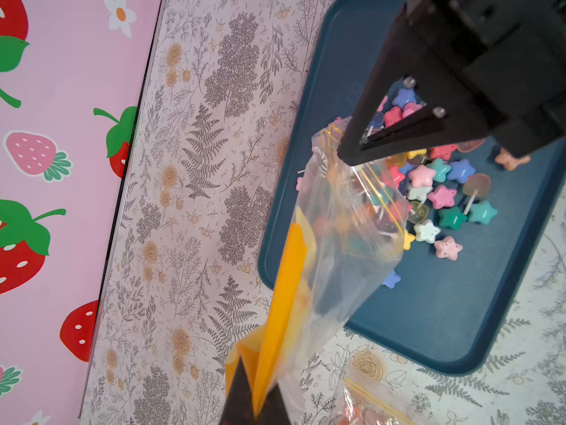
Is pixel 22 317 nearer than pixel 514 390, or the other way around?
pixel 514 390

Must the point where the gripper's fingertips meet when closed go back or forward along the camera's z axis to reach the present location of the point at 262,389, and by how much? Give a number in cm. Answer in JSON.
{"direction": "back", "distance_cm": 2.5}

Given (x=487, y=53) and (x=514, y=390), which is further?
(x=514, y=390)

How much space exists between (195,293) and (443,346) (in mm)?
357

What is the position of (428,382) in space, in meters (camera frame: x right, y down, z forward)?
(0.164, 0.182, 0.286)

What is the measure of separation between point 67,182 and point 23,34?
0.717ft

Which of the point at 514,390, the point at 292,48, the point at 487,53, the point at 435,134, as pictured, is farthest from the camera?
the point at 292,48

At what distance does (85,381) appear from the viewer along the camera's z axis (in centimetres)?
53.7

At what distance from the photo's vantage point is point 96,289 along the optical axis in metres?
0.504

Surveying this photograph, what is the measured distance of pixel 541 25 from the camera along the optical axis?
0.296 feet

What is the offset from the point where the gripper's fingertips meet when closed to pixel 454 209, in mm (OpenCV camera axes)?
(189, -56, 179)

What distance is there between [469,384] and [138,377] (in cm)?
54.9

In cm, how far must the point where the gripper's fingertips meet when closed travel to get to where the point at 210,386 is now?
39.1

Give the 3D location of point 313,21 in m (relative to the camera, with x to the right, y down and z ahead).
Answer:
(0.039, -0.248, 0.345)

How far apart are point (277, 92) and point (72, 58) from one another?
357mm

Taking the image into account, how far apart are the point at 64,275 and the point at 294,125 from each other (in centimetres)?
53.7

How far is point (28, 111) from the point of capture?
13.43 inches

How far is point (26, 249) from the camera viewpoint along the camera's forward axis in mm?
383

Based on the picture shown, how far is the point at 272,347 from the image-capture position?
7.5cm

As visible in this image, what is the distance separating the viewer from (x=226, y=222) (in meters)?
0.387

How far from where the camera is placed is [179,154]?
427 millimetres

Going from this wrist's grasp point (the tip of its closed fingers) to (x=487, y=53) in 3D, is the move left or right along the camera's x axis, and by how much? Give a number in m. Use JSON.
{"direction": "right", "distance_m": 0.083}

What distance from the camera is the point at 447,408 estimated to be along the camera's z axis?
0.916ft

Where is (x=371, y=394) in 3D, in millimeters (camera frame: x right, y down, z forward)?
(109, 213, 305)

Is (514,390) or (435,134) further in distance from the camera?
(514,390)

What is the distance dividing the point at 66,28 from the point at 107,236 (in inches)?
14.42

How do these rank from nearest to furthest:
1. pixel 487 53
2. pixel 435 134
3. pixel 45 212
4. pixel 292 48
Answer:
pixel 487 53 → pixel 435 134 → pixel 292 48 → pixel 45 212
